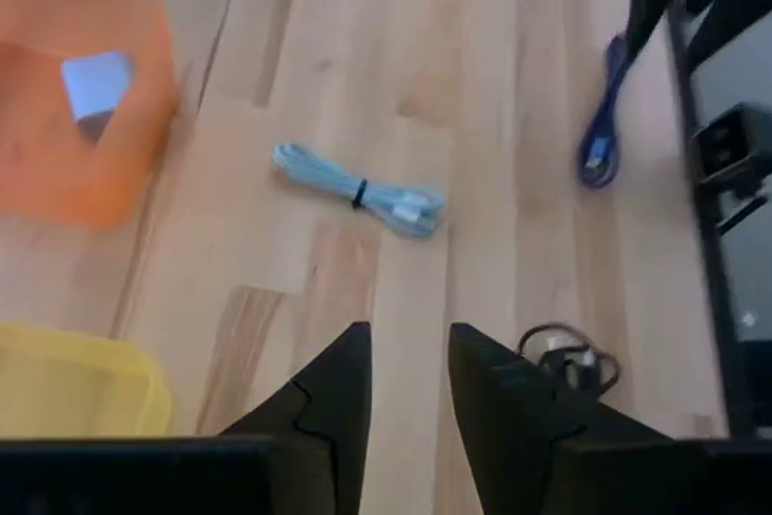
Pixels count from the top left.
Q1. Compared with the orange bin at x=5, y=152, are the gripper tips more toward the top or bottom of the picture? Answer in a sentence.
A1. The gripper tips are closer to the bottom edge than the orange bin at x=5, y=152.

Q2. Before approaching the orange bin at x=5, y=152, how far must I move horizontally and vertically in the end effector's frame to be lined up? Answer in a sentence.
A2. To center the orange bin at x=5, y=152 on the tool axis, the gripper moves 23.4 cm to the left and 2.3 cm up.

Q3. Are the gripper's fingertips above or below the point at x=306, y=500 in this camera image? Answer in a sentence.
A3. The gripper's fingertips appear above the point at x=306, y=500 in the camera image.

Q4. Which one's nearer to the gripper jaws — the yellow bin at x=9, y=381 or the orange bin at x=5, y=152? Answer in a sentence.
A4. The jaws are nearer to one of the yellow bin at x=9, y=381 and the orange bin at x=5, y=152, namely the yellow bin.

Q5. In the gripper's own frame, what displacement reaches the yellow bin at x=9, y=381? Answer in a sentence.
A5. In the gripper's frame, the offset from the fingertips to the yellow bin at x=9, y=381 is 20.1 cm to the left, 8.6 cm down and 10.8 cm forward.

